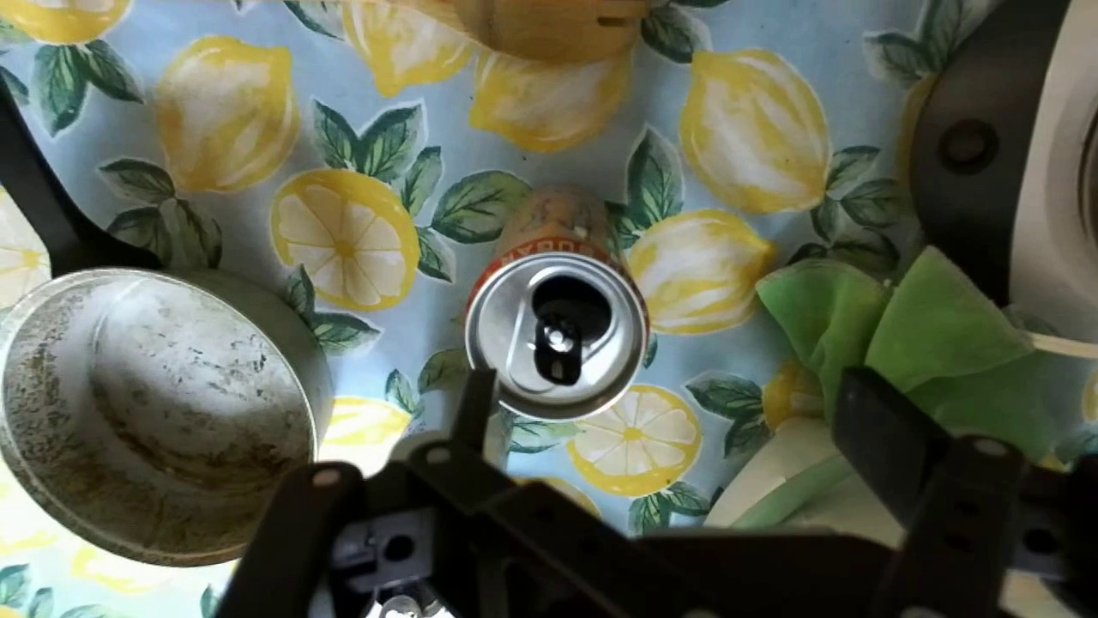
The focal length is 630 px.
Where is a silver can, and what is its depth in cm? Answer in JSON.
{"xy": [558, 314], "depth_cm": 18.6}
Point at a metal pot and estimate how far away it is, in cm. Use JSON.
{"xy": [165, 380], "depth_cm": 36.0}
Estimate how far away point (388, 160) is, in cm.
32.1
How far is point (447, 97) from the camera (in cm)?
31.1
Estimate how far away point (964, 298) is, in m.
0.28
